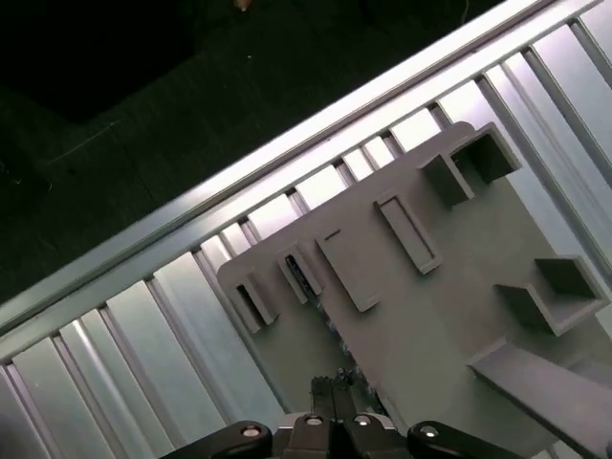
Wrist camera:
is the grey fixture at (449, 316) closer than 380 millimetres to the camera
yes
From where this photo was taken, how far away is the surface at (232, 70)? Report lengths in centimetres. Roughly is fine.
about 111 centimetres
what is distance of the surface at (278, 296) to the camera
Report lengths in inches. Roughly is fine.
about 10 inches
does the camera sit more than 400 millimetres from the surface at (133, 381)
no
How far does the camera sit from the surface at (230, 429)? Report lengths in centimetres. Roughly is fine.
about 11 centimetres
